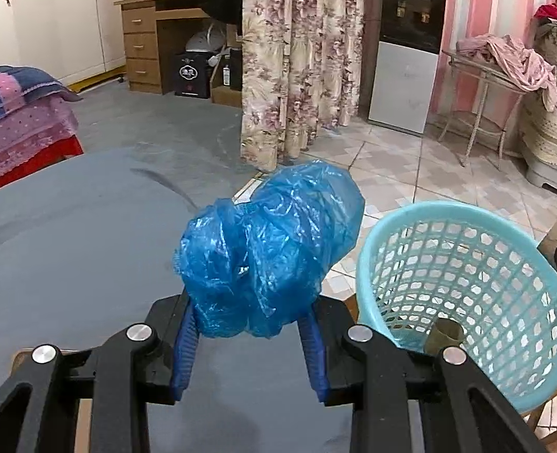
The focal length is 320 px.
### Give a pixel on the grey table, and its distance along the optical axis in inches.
(52, 238), 10.5 inches

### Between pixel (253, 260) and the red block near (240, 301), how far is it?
Red block not visible

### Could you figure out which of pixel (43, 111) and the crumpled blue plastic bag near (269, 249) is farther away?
Pixel (43, 111)

